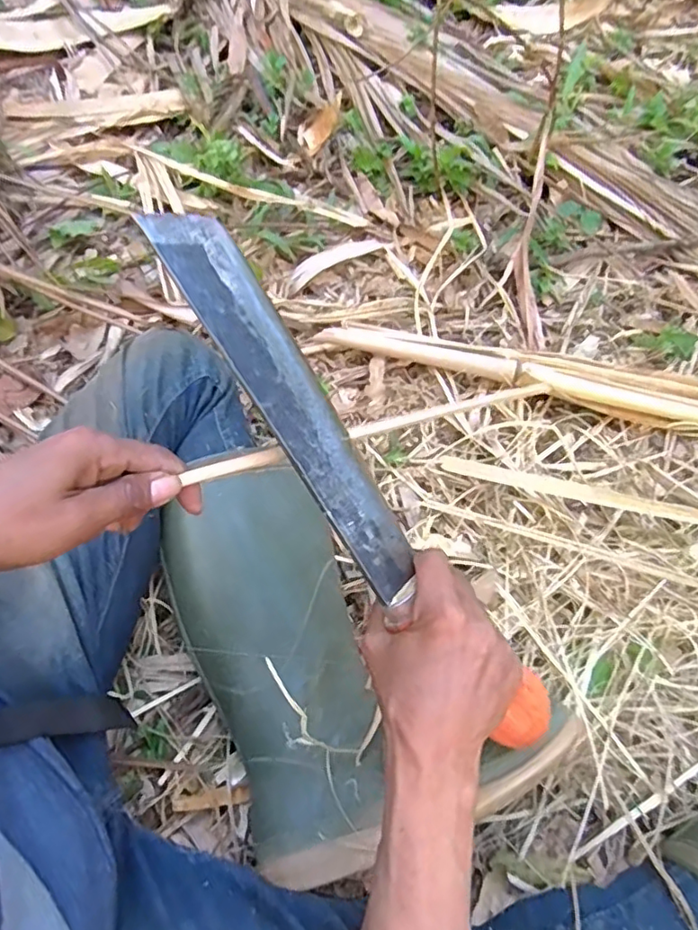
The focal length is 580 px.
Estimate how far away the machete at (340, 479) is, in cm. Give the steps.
Edge pixels: (163, 216), (530, 743)
Physical span ≈ 37.6 cm
Span in pixels = √((530 - 163)² + (743 - 216)²) = 642 px
Depth = focal length · physical span / span in pixels = 580 · 37.6 / 642 = 34.0 cm
